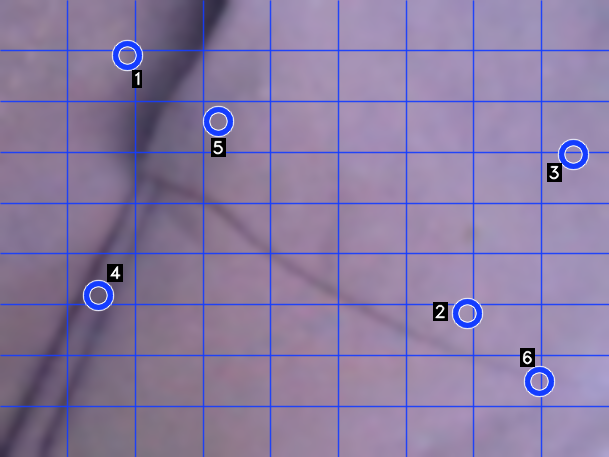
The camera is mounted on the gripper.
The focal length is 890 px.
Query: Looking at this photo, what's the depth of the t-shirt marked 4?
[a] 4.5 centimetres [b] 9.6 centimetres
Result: b
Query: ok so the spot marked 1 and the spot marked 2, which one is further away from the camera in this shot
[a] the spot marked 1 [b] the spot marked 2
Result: b
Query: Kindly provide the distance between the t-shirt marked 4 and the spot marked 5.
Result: 2.5 centimetres
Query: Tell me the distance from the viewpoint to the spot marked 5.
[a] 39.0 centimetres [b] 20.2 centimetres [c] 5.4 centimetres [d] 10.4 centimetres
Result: d
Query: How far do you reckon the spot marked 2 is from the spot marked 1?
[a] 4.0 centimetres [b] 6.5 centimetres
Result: b
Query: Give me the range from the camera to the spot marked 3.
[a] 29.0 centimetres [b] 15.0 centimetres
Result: b
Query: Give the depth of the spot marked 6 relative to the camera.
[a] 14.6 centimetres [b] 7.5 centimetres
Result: a
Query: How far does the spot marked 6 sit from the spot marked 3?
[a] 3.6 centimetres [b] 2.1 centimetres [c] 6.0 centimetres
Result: a
